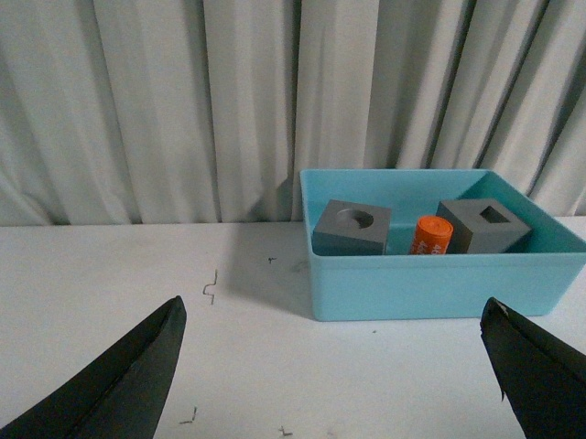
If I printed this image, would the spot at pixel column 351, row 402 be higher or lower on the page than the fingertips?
Lower
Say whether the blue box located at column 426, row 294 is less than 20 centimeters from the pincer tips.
No
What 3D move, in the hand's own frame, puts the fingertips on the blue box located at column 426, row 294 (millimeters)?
144 to the right, 208 down, 243 forward
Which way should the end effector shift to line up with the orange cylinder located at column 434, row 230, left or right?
right
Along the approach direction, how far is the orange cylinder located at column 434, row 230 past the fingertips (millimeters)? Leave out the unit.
305
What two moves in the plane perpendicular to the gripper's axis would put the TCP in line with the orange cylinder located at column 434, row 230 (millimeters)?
165 to the right, 160 down
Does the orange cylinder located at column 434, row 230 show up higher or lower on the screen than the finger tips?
Higher
